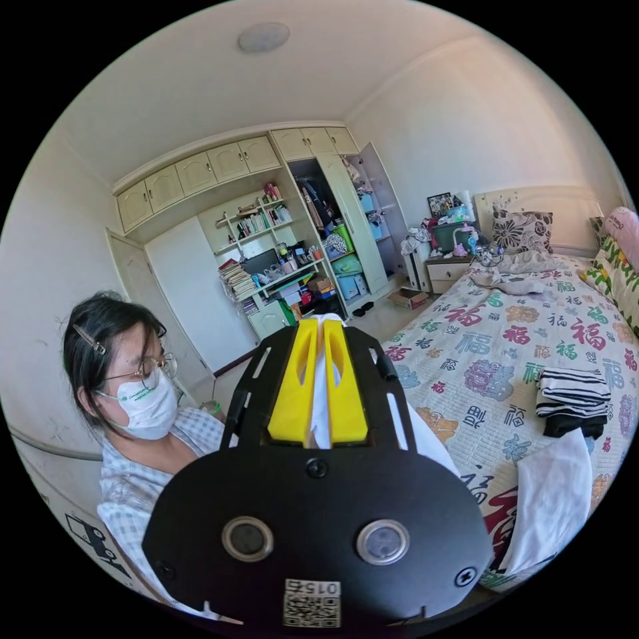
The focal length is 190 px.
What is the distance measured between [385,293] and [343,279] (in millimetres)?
726

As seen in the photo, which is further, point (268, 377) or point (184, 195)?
point (184, 195)

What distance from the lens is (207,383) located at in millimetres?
2298

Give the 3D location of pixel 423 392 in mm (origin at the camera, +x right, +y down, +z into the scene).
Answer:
(361, 228, 553)

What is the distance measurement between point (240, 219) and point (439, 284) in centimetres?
260.2

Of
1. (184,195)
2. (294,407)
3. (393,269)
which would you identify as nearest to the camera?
(294,407)

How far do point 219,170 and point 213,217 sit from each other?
2.171ft

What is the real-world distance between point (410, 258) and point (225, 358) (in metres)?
2.85

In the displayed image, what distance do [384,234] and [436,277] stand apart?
4.342 feet

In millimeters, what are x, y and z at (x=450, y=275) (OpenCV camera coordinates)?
(1374, -512, 1613)

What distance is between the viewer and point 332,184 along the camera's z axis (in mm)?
2078

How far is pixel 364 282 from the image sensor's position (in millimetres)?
2631

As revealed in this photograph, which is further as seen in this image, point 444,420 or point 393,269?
point 393,269

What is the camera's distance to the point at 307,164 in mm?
1966

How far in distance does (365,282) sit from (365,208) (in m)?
1.18

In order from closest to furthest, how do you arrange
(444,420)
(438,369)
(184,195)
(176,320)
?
1. (444,420)
2. (438,369)
3. (184,195)
4. (176,320)

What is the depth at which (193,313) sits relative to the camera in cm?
221.6

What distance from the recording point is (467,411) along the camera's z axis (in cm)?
40.7

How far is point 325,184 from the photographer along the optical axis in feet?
7.00

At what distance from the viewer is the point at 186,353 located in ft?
6.83

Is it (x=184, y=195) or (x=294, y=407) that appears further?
(x=184, y=195)

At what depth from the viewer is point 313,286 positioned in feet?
7.95

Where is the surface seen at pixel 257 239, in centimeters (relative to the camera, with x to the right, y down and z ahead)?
(-82.5, -116.1, 231.3)
